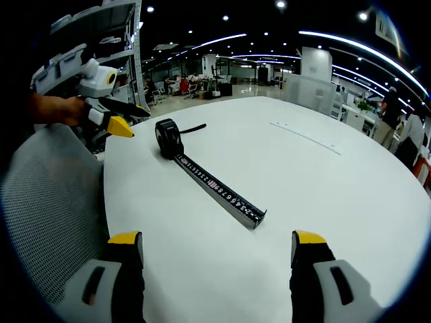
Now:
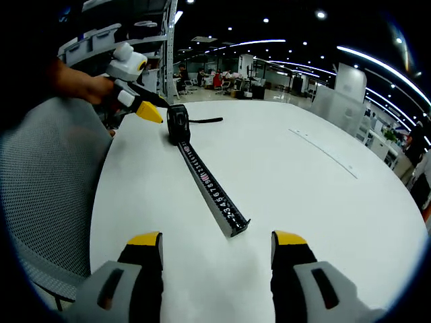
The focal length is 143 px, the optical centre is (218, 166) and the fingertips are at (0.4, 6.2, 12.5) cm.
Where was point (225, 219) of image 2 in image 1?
[246, 216]
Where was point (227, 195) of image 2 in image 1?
[239, 195]
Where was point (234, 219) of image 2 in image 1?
[252, 214]
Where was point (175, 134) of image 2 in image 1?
[169, 149]
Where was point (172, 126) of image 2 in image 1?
[165, 141]
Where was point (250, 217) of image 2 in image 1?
[263, 208]
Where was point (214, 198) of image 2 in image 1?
[228, 200]
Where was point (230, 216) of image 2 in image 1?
[248, 212]
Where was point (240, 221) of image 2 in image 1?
[258, 214]
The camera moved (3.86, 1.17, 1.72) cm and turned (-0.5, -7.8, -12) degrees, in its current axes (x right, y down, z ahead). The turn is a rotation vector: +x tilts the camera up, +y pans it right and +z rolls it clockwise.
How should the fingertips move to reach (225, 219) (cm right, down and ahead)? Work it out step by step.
Match in image 1: (246, 216)
Lens distortion: small
Without the rotation = (246, 216) rotated by (0.5, 7.8, 12) degrees = (255, 223)
Parallax in x = 255 - 225 = 30 px
Pixels from centre = 255 - 218 = 37 px
Depth = (focal length × move right - pixels from centre × move ahead) / parallax = (143 × 3.86 - 37 × 1.72) / 30 = (551.98 - 63.64) / 30 = 488.34 / 30 = 16.3 cm
Right of the camera ≈ 0.9 cm
Down from the camera ≈ 6.5 cm
Offset = (right, down, depth) - fingertips = (0.9, 6.5, 16.3) - (0.4, 6.2, 12.5) = (0.5, 0.3, 3.8) cm
Between the fingers? no
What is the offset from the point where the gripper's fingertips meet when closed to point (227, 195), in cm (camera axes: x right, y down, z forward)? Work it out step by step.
Match in image 1: (239, 195)
Lens distortion: small
Without the rotation = (239, 195) rotated by (0.5, 7.8, 12) degrees = (253, 200)
Parallax in x = 253 - 227 = 26 px
Pixels from centre = 253 - 218 = 35 px
Depth = (focal length × move right - pixels from centre × move ahead) / parallax = (143 × 3.86 - 35 × 1.72) / 26 = (551.98 - 60.2) / 26 = 491.78 / 26 = 18.9 cm
Right of the camera ≈ 1.2 cm
Down from the camera ≈ 4.0 cm
Offset = (right, down, depth) - fingertips = (1.2, 4.0, 18.9) - (0.4, 6.2, 12.5) = (0.8, -2.2, 6.4) cm
Between the fingers? no
